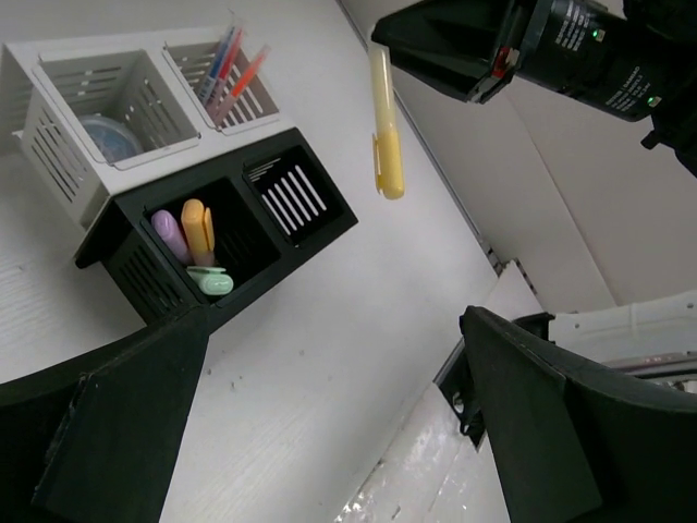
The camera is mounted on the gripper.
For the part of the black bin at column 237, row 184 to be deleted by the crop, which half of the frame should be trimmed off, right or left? left
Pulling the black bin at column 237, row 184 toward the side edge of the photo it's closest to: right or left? left
